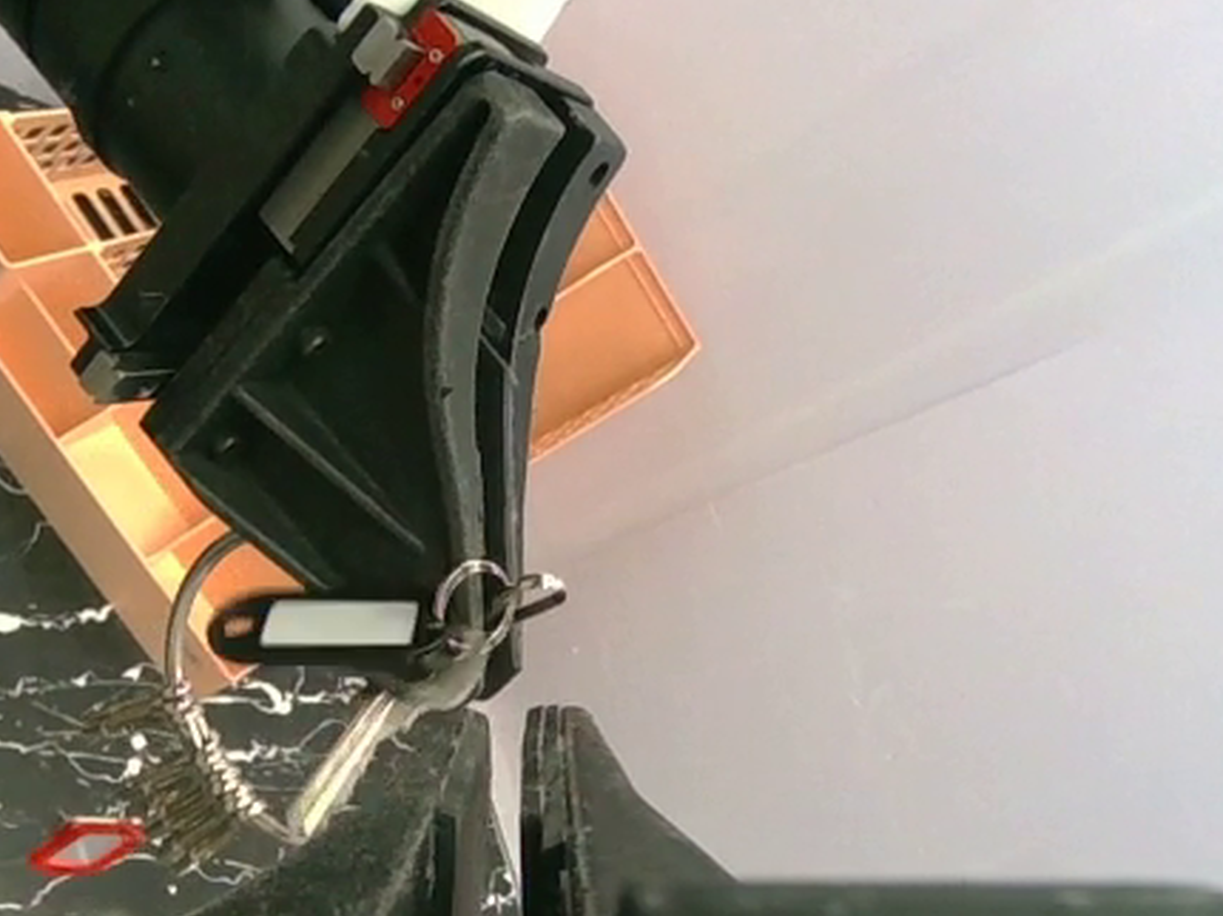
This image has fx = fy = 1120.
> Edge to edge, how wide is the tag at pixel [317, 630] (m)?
Probably around 0.014 metres.
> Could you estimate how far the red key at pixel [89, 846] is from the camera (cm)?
Around 57.1 centimetres.
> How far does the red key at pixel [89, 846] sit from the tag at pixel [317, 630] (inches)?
I get 16.0 inches.
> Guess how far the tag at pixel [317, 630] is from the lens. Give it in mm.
Roughly 234 millimetres.
